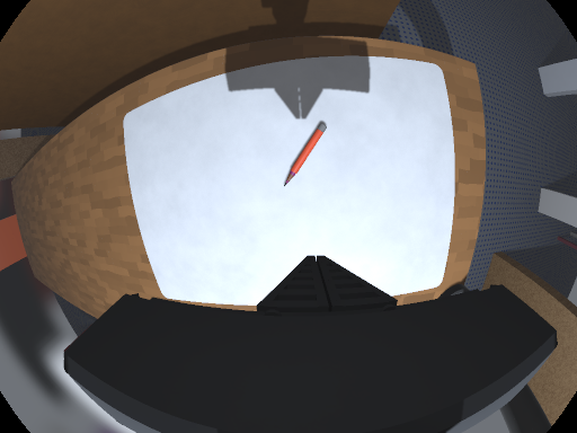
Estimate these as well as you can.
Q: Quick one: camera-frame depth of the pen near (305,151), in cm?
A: 25.1 cm
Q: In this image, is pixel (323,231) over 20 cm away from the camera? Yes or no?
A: Yes
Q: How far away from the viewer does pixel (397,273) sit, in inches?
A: 11.5 in
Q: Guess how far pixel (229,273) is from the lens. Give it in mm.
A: 321 mm
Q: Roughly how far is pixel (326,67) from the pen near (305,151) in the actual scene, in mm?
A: 123 mm
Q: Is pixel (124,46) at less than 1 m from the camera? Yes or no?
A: Yes
